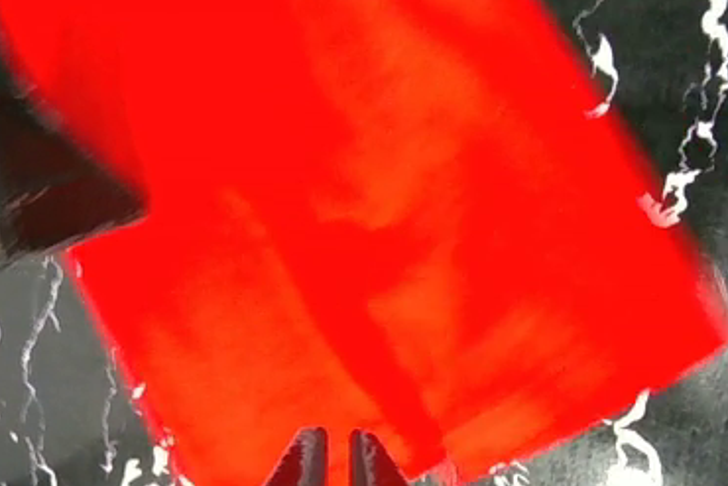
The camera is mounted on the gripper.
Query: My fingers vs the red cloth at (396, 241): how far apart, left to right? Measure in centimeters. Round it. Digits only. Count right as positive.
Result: 2
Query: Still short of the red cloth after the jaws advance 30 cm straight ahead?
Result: no
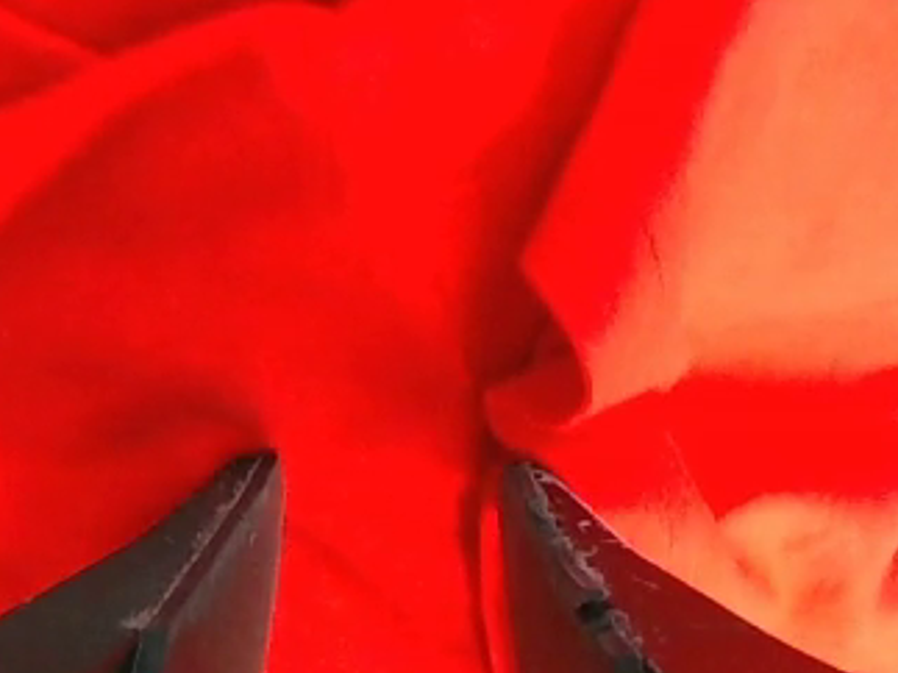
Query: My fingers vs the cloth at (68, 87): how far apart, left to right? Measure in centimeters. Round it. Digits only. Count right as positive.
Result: -3
